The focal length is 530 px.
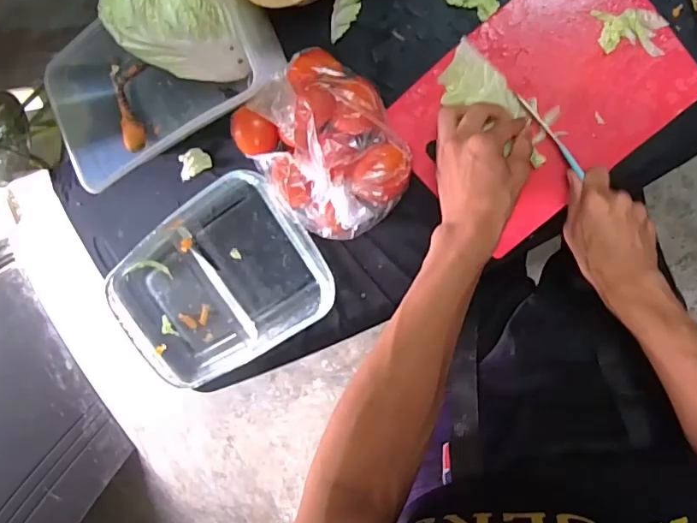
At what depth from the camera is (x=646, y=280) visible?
1.255ft

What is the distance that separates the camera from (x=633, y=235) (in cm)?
39.9

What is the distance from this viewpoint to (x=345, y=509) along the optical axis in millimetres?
295

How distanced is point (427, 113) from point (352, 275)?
187 millimetres

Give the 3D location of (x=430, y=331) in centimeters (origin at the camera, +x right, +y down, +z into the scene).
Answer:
(5.8, 5.0, 37.1)

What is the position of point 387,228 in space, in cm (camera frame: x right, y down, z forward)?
(3.9, -3.3, 53.0)

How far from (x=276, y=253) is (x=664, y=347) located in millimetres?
396

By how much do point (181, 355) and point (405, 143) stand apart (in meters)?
0.394

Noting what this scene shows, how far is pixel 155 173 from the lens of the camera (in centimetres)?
58.1

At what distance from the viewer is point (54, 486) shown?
4.348ft

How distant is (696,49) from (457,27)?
0.227 m

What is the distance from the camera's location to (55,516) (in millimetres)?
1262

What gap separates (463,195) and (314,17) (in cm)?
22.5

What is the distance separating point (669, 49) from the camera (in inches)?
15.18

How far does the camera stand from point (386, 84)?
48.2 cm

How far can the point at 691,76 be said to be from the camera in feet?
1.267

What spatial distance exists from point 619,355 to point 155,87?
559mm

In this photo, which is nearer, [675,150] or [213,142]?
[675,150]

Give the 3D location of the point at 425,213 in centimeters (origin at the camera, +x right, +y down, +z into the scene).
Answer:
(7.5, -4.7, 51.1)
